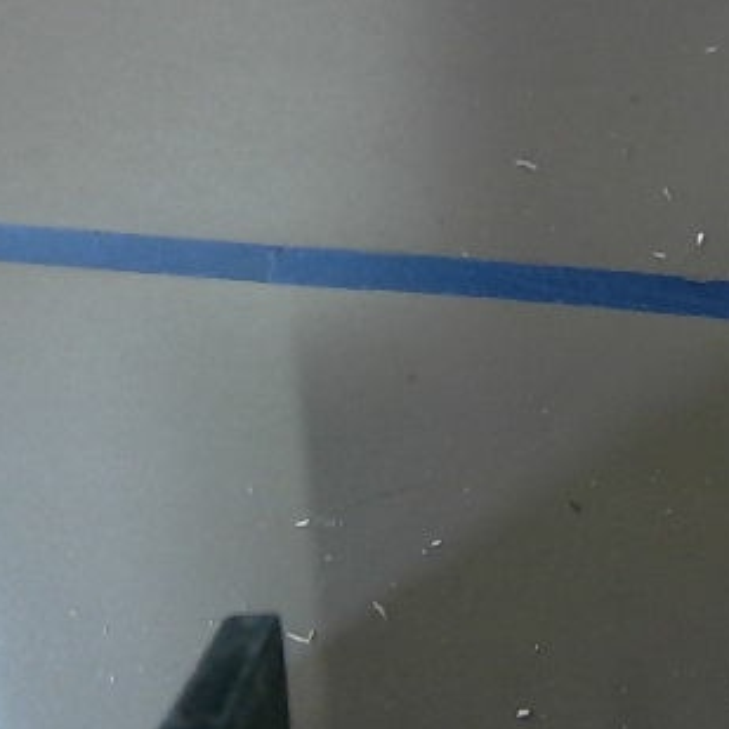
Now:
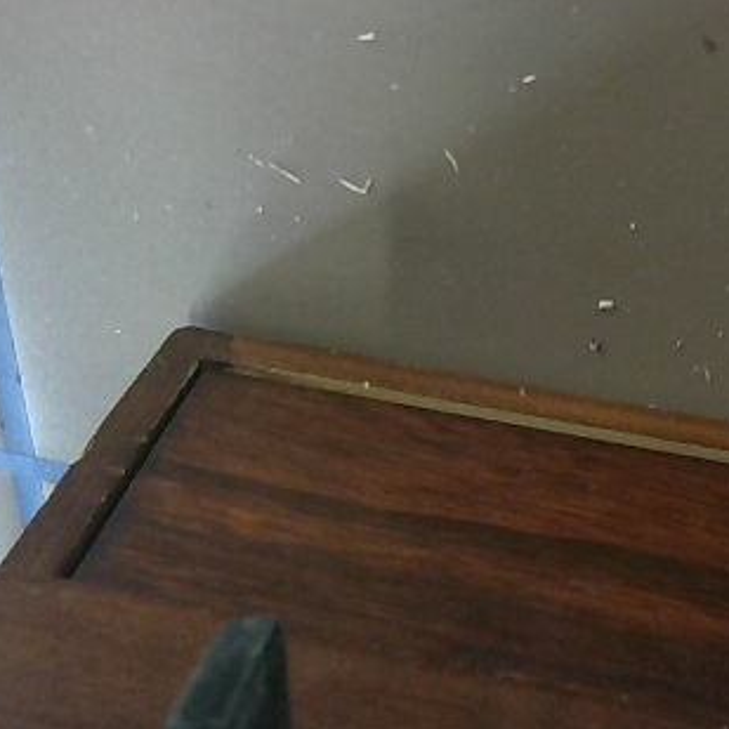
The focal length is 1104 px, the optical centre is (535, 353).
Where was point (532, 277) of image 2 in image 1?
[457, 696]
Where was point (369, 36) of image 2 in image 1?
[304, 522]
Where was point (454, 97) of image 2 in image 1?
[377, 562]
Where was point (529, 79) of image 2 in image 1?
[436, 542]
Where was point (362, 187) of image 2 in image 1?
[306, 638]
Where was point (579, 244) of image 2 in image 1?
[493, 666]
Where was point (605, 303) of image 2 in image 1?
[522, 711]
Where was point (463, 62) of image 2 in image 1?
[382, 535]
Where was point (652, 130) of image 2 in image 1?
[540, 573]
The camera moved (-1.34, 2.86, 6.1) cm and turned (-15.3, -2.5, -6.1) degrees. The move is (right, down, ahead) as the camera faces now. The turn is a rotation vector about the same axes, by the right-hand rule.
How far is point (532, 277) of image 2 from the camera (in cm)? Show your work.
Same point in image 1: (457, 696)
Lens distortion: small
With the camera's turn undone = (457, 696) rotated by (15.3, 2.5, 6.1) degrees = (489, 384)
Disparity in y = 384 - 277 = 107 px
Pixels from centre = 384 - 353 = 31 px
Depth = (focal length × move down - pixels from centre × move ahead) / disparity = (1104 × 2.86 - 31 × 6.1) / 107 = (3157.44 - 189.1) / 107 = 2968.34 / 107 = 27.7 cm
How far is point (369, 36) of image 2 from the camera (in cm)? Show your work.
Same point in image 1: (304, 522)
Lens distortion: small
With the camera's turn undone = (304, 522) rotated by (15.3, 2.5, 6.1) degrees = (354, 203)
Disparity in y = 203 - 36 = 167 px
Pixels from centre = 203 - 353 = -150 px
Depth = (focal length × move down - pixels from centre × move ahead) / disparity = (1104 × 2.86 - (-150) × 6.1) / 167 = (3157.44 - (-915)) / 167 = 4072.44 / 167 = 24.4 cm
